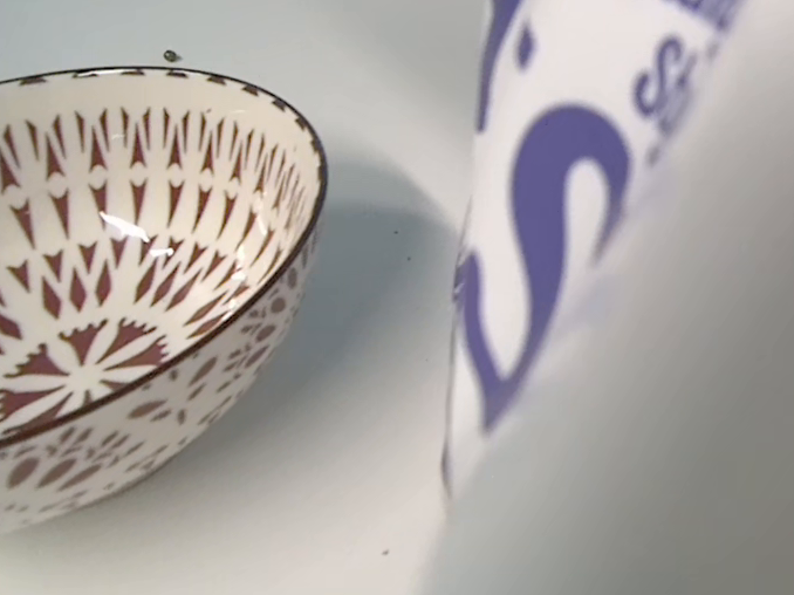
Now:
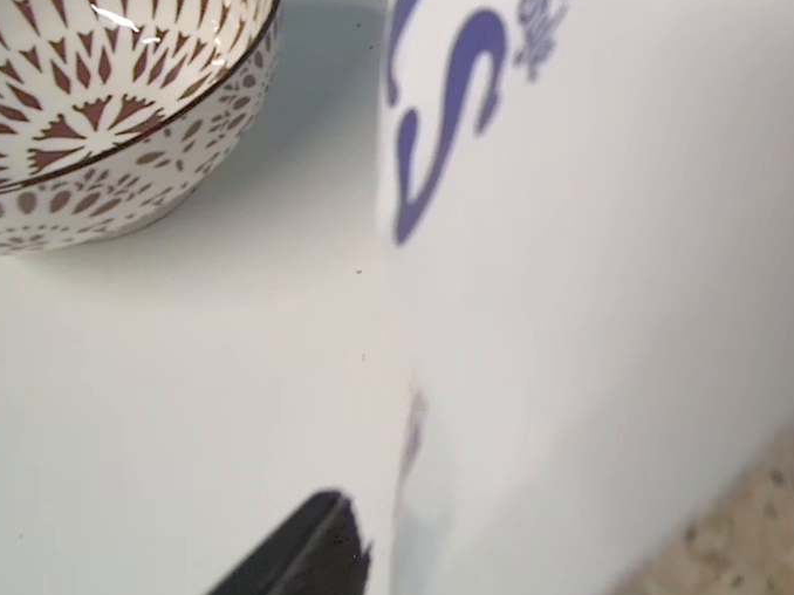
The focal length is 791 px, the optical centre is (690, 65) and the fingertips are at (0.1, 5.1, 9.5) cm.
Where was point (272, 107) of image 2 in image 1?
[292, 337]
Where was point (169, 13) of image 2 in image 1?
[187, 221]
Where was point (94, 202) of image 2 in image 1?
[67, 470]
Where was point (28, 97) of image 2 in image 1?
[8, 323]
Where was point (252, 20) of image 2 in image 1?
[284, 229]
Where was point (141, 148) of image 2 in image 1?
[137, 397]
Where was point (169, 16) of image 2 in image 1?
[186, 225]
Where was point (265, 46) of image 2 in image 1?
[300, 261]
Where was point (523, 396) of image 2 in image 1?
out of view
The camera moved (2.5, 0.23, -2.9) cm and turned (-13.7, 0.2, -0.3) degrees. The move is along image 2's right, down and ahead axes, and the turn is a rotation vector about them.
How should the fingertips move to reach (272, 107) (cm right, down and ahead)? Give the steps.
In image 1: (292, 337)
Lens distortion: small
Corrected for the turn = (292, 337) rotated by (13.7, -0.2, 0.3) degrees = (308, 136)
Shift in x = 308 - 272 = 36 px
Pixels from centre = 308 - 690 = -382 px
Depth = (focal length * move right - pixels from centre * move ahead) / shift = (791 * 2.5 - (-382) * (-2.9)) / 36 = (1977.5 - 1107.8) / 36 = 869.7 / 36 = 24.2 cm
Right of the camera = (x - centre x) * depth / focal length = (272 - 690) * 24.2 / 791 = -12.8 cm
Down from the camera = (y - centre y) * depth / focal length = (107 - 65) * 24.2 / 791 = 1.3 cm
Offset = (right, down, depth) - fingertips = (-12.8, 1.3, 24.2) - (0.1, 5.1, 9.5) = (-12.9, -3.8, 14.7) cm
Between the fingers? no
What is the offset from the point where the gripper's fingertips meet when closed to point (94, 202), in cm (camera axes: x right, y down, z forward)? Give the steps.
In image 1: (67, 470)
Lens distortion: small, but non-square pixels can throw off triangulation
Depth by eye: about 17.9 cm
Right of the camera: about -13.6 cm
Down from the camera: about 2.9 cm
Offset = (right, down, depth) - fingertips = (-13.6, 2.9, 17.9) - (0.1, 5.1, 9.5) = (-13.7, -2.2, 8.4) cm
Between the fingers? no
